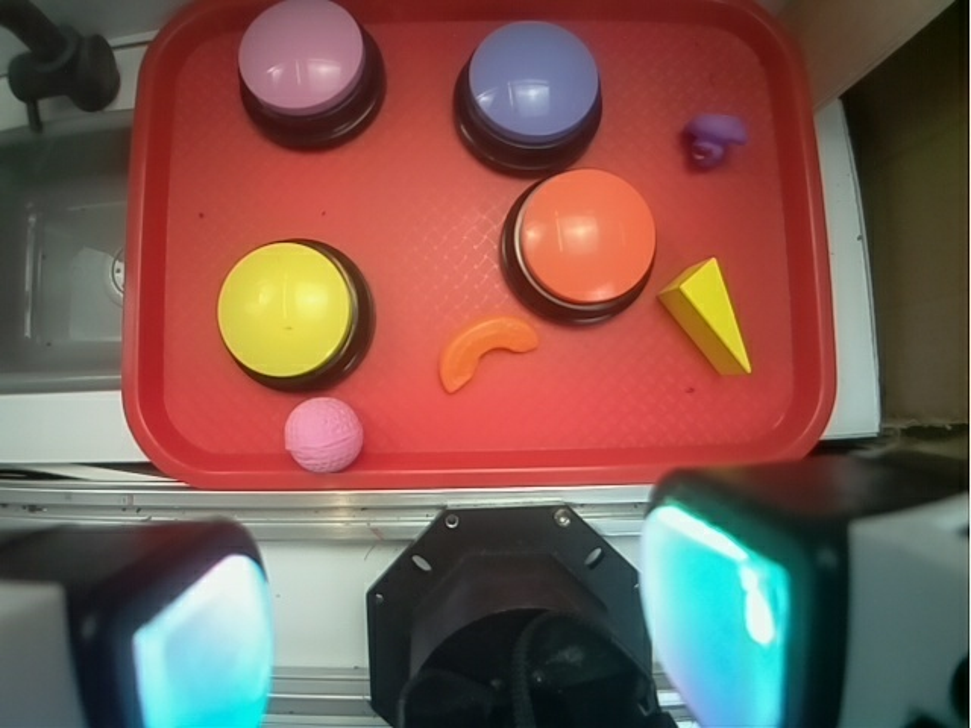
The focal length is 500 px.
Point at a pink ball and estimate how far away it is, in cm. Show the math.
Location: (323, 434)
Edges: (284, 436), (363, 436)
Apparent size = 363 - 284 = 79 px
Real size: about 4.0 cm
Depth = focal length * real size / apparent size = 500 * 4.0 / 79 = 25.3 cm
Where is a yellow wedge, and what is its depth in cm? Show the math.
Location: (706, 311)
Edges: (682, 331), (734, 314)
Apparent size = sqrt((734 - 682)^2 + (331 - 314)^2) = 55 px
Real size: about 2.9 cm
Depth = focal length * real size / apparent size = 500 * 2.9 / 55 = 26.4 cm
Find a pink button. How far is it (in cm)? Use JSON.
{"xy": [308, 61], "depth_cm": 26.6}
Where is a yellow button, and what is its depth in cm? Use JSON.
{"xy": [289, 311], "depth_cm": 25.3}
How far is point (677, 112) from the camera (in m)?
0.30
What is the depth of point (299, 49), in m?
0.27
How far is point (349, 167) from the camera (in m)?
0.29
